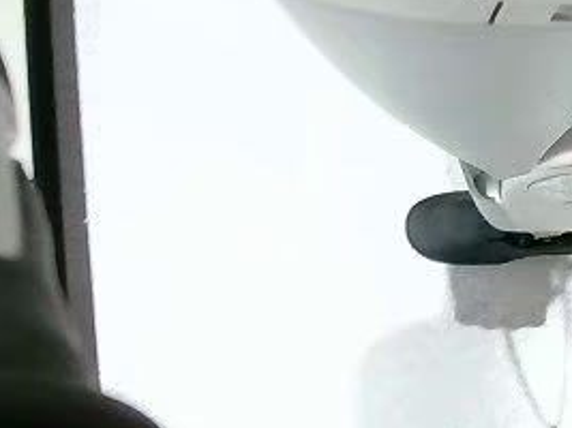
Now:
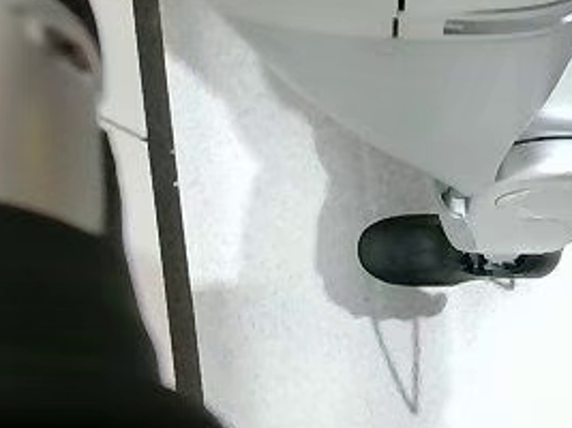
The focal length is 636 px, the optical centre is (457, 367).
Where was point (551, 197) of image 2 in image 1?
moved
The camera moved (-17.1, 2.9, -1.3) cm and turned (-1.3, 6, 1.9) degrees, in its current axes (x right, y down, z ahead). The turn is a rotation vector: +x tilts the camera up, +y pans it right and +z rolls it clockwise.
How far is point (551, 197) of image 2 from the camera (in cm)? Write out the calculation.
In image 1: it moved, so can't triangulate
Depth by eye ~ 29.2 cm
